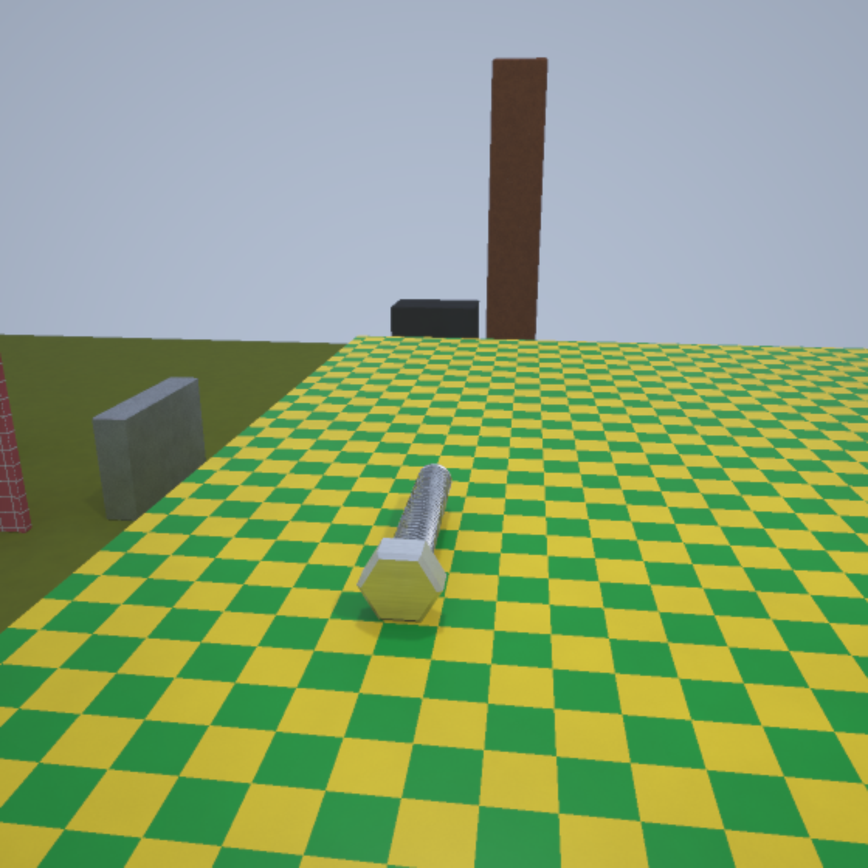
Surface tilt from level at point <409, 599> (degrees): 90
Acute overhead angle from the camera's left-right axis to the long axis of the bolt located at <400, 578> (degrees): 83
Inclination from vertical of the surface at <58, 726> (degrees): 90
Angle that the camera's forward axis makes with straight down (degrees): 72
